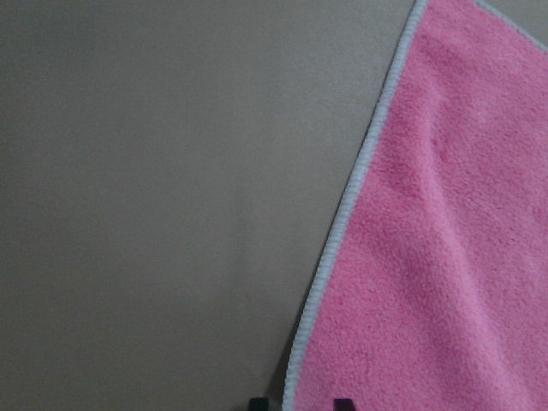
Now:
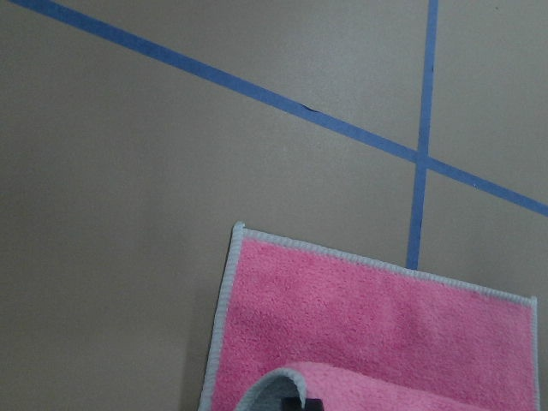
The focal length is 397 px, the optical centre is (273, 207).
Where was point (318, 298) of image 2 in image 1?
[519, 137]
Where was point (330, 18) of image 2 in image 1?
out of view
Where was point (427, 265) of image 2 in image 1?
out of view
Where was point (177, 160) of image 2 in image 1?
out of view
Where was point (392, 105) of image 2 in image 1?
out of view
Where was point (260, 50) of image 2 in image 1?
out of view
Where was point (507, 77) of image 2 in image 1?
out of view
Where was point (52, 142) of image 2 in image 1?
out of view
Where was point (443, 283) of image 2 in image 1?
out of view
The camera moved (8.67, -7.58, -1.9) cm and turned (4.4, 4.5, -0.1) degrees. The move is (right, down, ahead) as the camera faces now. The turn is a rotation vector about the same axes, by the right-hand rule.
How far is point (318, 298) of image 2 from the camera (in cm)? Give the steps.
In image 1: (519, 137)
Lens distortion: small
With the camera's turn undone = (519, 137) rotated by (-4.4, -4.5, 0.1) degrees = (476, 171)
Parallax in x = 476 - 318 = 158 px
Pixels from centre = 476 - 273 = 203 px
Depth = (focal length * move right - pixels from centre * move ahead) / parallax = (397 * 8.67 - 203 * (-1.9)) / 158 = (3441.99 - (-385.7)) / 158 = 3827.69 / 158 = 24.2 cm
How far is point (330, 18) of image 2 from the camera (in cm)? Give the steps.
In image 1: out of view, so can't triangulate
Depth by eye ~ 29.8 cm
